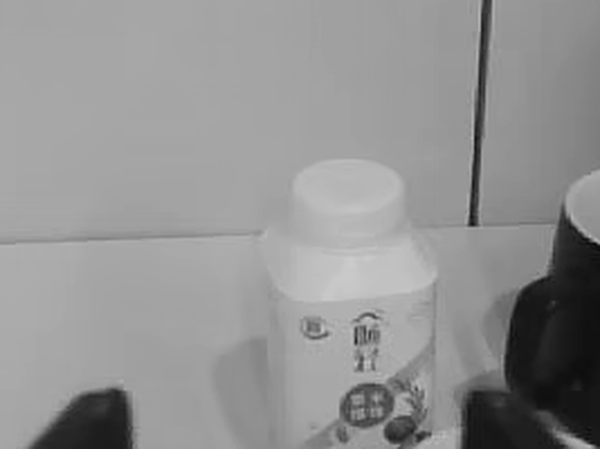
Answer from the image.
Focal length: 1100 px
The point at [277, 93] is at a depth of 593 mm.
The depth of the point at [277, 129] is 602 mm.
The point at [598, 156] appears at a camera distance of 624 mm.
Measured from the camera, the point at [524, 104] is 605 mm away.
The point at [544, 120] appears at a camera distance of 611 mm.
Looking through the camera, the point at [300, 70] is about 588 mm away.
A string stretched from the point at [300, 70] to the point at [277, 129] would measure 36 mm.
